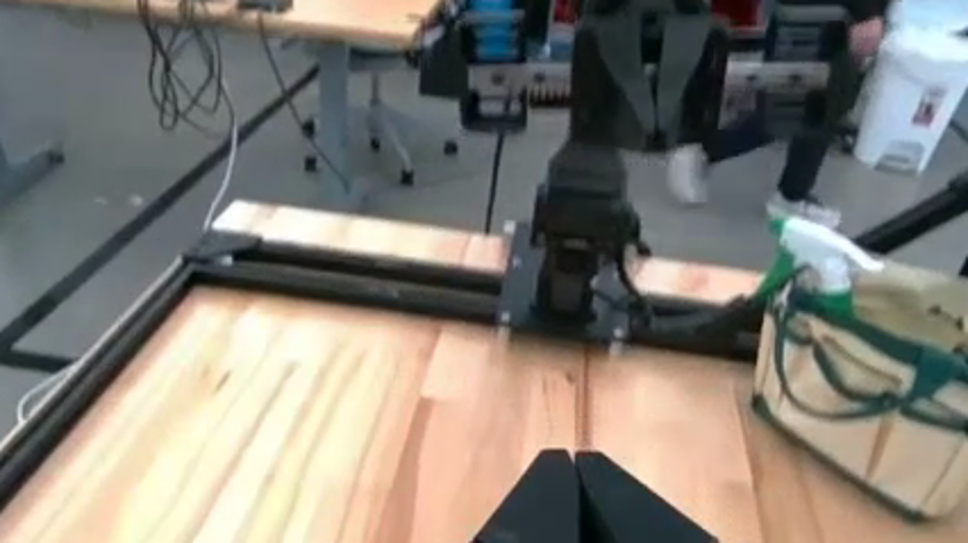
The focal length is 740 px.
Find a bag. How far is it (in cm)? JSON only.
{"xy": [903, 380], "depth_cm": 50.4}
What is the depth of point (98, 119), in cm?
308.2
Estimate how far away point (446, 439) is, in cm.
58.7
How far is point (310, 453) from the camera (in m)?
0.56
